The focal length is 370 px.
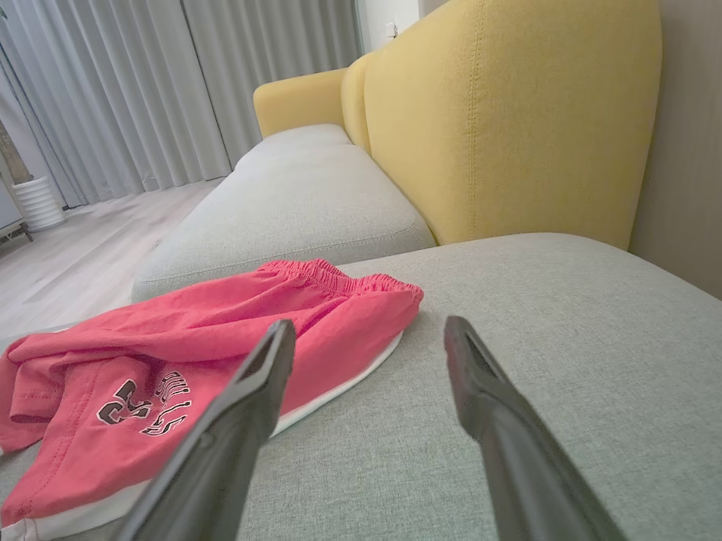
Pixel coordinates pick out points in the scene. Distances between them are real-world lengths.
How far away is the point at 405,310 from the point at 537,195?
384 millimetres

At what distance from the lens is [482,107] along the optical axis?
0.52 meters

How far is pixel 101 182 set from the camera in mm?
3577

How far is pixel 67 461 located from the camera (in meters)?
0.20

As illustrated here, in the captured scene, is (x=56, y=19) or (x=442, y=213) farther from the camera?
(x=56, y=19)

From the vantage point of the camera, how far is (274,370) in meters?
0.09

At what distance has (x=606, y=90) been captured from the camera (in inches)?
20.11

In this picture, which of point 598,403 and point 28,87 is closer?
point 598,403

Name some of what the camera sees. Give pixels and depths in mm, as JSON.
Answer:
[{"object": "garment", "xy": [183, 352], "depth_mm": 259}, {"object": "yellow backrest", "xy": [507, 120], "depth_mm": 521}]

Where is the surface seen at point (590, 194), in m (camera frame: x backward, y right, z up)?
(-0.571, 0.351, 0.116)

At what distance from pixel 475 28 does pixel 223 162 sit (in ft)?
11.63

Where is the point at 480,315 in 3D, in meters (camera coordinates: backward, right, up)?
(-0.309, 0.100, -0.038)

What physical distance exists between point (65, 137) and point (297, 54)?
221.5 cm

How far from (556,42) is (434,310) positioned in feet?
1.34

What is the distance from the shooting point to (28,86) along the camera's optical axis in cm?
319.3

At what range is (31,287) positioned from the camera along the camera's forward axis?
68.68 inches

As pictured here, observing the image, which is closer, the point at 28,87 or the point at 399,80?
the point at 399,80

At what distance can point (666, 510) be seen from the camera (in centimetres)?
15.5
